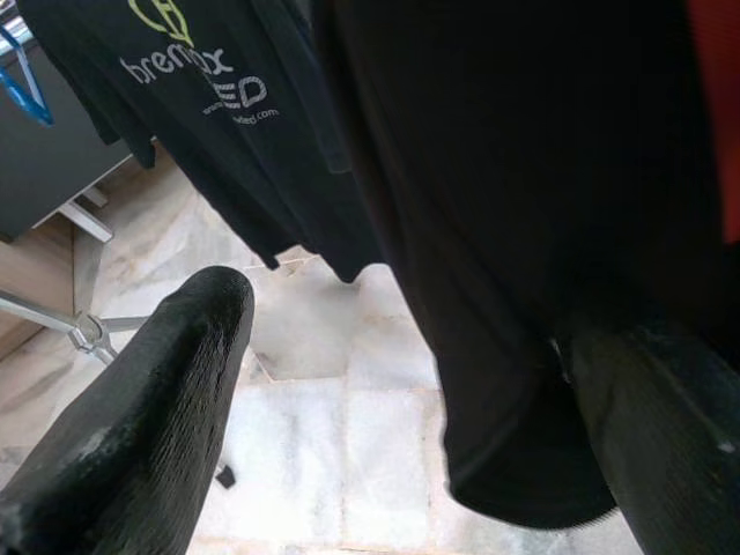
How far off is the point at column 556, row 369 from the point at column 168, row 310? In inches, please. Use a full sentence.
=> The point at column 556, row 369 lies at a distance from the point at column 168, row 310 of about 2.9 inches.
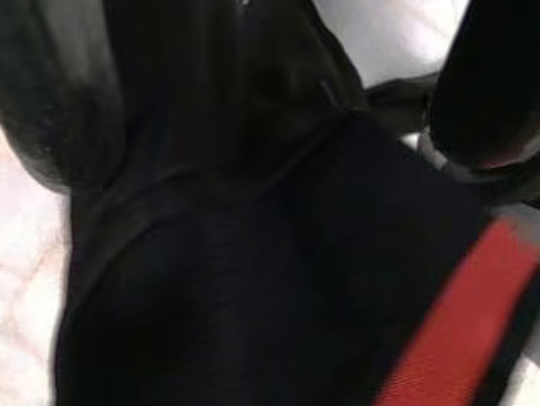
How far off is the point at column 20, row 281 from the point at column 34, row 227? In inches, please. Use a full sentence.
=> The point at column 20, row 281 lies at a distance from the point at column 34, row 227 of about 3.2 inches.
